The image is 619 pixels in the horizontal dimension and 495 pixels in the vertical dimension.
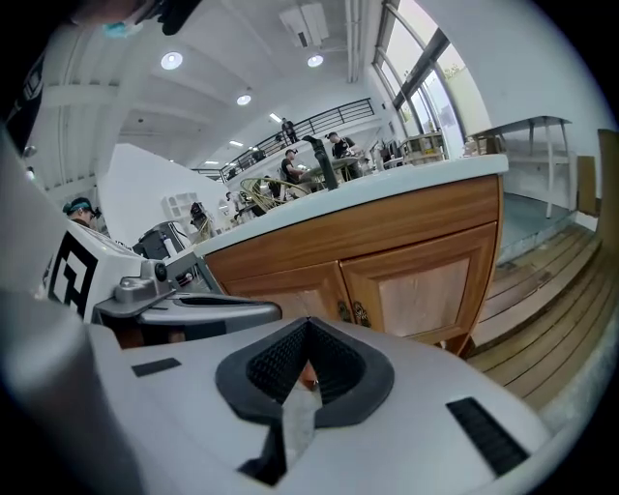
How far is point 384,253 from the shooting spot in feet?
0.645

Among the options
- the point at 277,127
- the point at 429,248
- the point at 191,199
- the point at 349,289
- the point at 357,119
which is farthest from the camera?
the point at 277,127

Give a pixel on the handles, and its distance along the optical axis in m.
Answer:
(359,314), 0.252 m

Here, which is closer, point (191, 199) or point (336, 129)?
point (191, 199)

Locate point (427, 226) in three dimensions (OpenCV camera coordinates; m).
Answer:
(0.159, -0.029, 0.166)

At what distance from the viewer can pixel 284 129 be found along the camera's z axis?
5.241 m

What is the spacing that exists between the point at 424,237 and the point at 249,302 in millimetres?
226

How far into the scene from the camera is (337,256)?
21.4 centimetres

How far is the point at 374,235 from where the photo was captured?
0.189 metres

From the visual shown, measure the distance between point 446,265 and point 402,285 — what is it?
79 millimetres

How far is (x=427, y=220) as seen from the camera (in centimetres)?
16.3

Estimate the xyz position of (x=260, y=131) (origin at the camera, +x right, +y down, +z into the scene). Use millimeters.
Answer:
(-2217, -5225, 5295)

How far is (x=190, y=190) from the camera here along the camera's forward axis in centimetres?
331.2

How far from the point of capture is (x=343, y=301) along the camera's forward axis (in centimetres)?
24.6

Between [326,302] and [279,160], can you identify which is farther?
[279,160]

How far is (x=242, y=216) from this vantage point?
6.008 ft

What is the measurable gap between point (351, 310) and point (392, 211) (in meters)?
0.184

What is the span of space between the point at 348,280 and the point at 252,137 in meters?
7.754
